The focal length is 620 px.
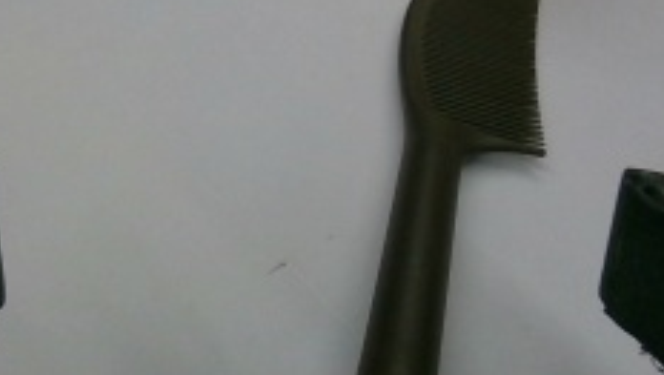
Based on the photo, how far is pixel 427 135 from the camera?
20.4 cm

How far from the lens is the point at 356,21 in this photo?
257mm

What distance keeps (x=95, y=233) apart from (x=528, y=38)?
178mm

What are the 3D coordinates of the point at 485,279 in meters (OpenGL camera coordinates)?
(0.043, -0.026, -0.188)

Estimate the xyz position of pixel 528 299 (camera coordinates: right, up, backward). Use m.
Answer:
(0.054, -0.031, -0.186)

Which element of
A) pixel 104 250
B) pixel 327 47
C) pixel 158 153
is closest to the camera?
pixel 104 250

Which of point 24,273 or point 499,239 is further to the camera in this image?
point 499,239

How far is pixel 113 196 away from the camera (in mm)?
195

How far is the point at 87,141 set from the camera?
0.681 feet

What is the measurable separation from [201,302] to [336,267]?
0.133 feet

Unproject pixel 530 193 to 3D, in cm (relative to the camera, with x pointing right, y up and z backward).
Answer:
(6.2, -0.1, -20.9)

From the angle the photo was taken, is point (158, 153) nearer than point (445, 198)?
No

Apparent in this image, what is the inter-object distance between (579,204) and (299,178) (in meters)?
0.09

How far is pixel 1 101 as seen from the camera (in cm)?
21.6

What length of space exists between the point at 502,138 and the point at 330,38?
8.0 cm

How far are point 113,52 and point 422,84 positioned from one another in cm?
12.0

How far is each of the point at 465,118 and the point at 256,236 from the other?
8.1 centimetres

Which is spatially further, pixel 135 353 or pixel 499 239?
pixel 499 239

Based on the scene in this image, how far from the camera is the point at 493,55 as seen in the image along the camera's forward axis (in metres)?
0.24

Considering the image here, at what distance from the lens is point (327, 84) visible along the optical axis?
233 millimetres

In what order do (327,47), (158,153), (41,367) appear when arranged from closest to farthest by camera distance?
(41,367), (158,153), (327,47)

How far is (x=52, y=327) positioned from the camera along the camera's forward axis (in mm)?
167

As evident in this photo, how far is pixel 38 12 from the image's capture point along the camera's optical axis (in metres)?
0.25
